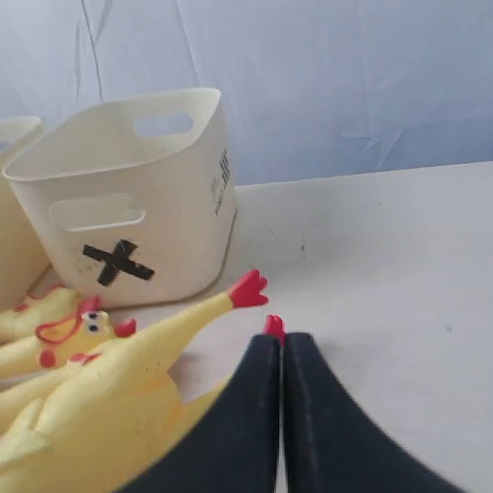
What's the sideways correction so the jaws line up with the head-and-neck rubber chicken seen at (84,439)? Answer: left: 9.9 centimeters
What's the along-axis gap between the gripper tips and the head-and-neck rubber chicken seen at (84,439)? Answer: 11.6 centimeters
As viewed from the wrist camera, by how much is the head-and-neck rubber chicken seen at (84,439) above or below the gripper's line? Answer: down: 12.3 centimeters
